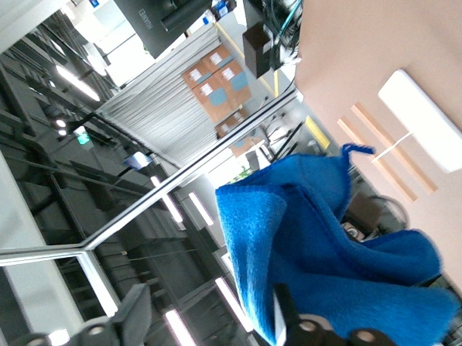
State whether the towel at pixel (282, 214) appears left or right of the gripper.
right
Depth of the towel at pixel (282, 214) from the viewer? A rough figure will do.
0.17 m
